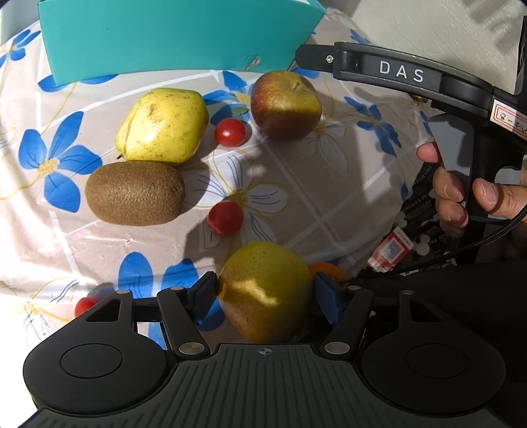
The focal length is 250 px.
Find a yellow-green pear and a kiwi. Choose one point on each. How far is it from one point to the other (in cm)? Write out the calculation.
Yellow-green pear: at (265, 291), depth ≈ 11.8 cm
Kiwi: at (135, 194), depth ≈ 13.4 cm
Gap across the image ≈ 9.3 cm
Depth gap = 13.4 - 11.8 = 1.6 cm
Straight-line distance = √(gap across the image² + depth gap²) = √(9.3² + 1.6²) = 9.4 cm
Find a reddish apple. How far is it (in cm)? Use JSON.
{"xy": [285, 105], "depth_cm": 18.9}
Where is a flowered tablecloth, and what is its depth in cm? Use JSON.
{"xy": [313, 204], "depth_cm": 23.1}
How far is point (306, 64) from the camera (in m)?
0.141
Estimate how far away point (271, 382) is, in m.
0.049
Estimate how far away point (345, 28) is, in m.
0.439
